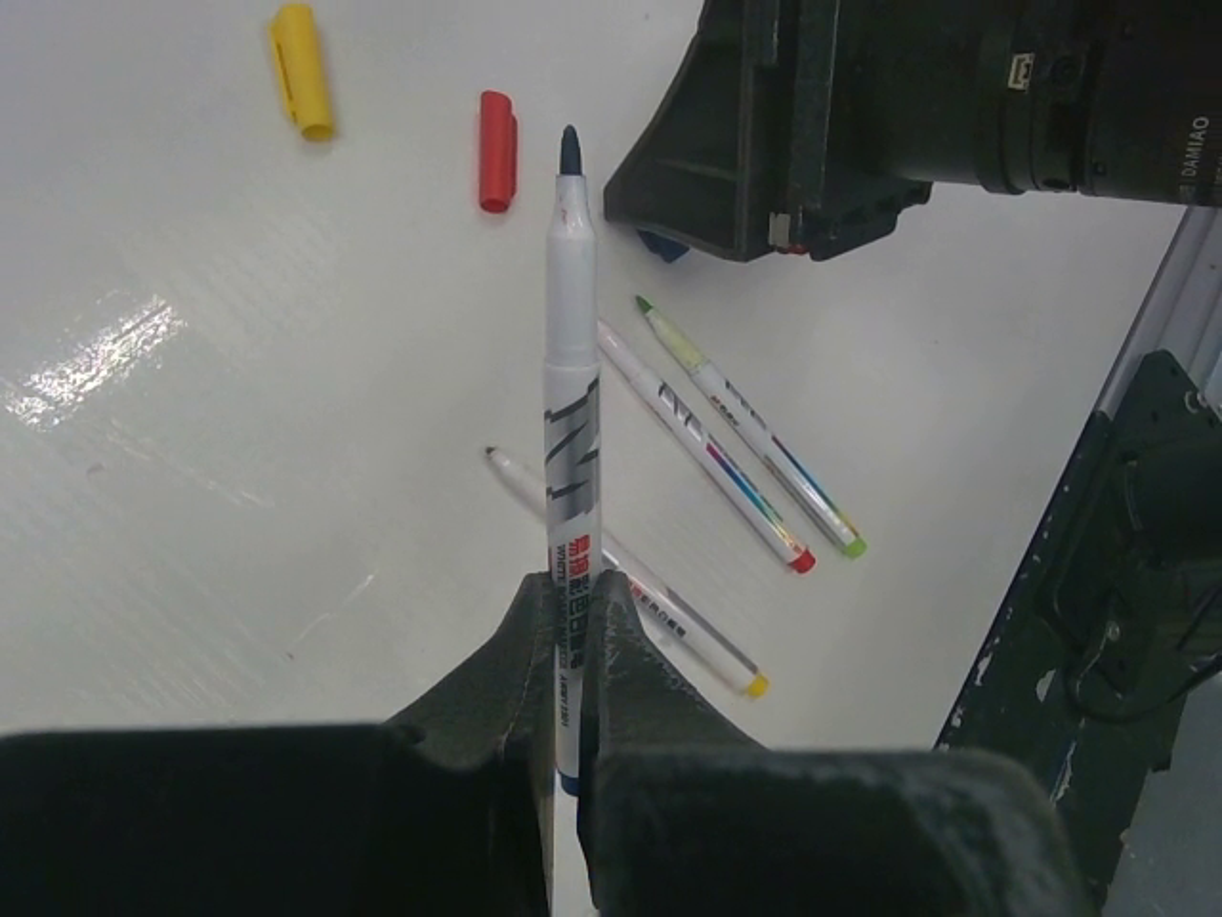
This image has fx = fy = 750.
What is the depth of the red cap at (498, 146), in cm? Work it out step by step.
Actual span ~ 4.4 cm
Endpoints: (498, 92), (498, 213)
Apparent span = 213 - 92 = 121 px
Depth = focal length * actual span / apparent span = 750 * 4.4 / 121 = 27.3 cm
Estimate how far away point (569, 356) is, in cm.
12.1
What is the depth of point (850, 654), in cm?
29.5
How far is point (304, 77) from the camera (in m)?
0.23
